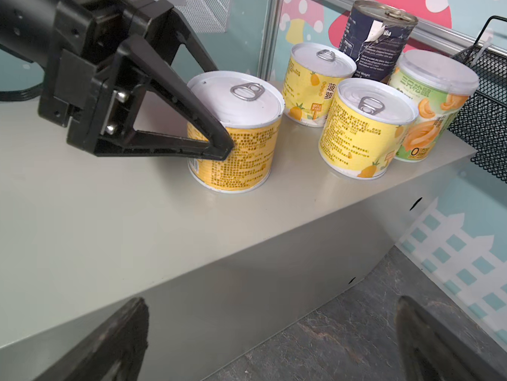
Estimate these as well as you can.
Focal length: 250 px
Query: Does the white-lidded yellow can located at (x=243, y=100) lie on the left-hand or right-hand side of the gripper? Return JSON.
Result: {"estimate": "left"}
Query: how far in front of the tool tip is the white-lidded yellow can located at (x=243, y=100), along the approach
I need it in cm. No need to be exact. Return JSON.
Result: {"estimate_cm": 12}
